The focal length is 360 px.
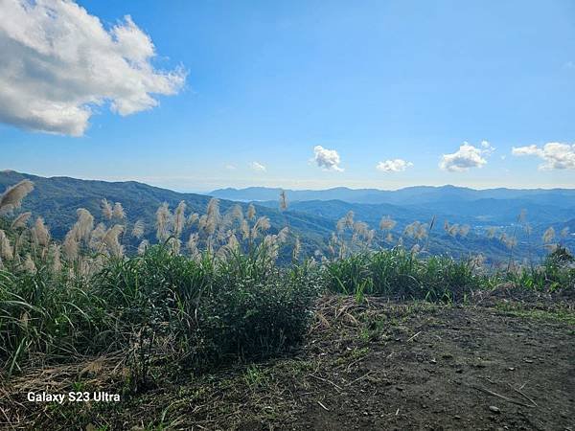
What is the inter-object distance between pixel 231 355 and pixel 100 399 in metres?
1.15

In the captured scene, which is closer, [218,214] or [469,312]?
[469,312]

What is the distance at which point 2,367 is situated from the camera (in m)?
3.28

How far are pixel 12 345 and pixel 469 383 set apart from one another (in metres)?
4.18

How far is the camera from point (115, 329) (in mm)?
3703

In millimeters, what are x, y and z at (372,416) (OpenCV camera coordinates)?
(581, 1374, 2436)

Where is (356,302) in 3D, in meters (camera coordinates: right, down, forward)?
(0.98, 1.24, 5.09)

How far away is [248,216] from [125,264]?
3.24m

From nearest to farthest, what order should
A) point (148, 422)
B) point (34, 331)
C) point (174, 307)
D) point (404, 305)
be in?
point (148, 422) < point (34, 331) < point (174, 307) < point (404, 305)

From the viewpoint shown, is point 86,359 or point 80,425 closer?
point 80,425

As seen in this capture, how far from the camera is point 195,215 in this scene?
6.91 m

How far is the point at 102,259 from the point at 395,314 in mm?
4142

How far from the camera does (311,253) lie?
766cm

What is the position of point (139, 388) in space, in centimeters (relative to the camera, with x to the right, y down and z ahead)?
(-128, 149, 307)

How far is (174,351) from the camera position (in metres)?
3.65

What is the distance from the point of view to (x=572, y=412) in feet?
7.82

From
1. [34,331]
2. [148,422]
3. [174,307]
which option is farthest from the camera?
[174,307]

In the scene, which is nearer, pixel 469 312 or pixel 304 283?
pixel 304 283

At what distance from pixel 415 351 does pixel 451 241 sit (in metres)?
25.1

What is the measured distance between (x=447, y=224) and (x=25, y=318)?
425 inches

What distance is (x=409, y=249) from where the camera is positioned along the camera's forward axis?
25.3 feet

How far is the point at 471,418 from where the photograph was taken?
7.66ft

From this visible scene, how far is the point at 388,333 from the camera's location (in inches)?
155
